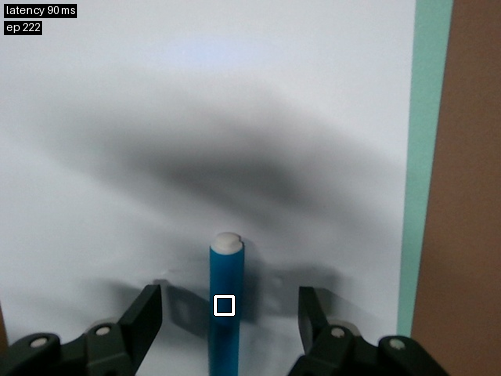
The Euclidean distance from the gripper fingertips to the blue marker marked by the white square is 20 mm.
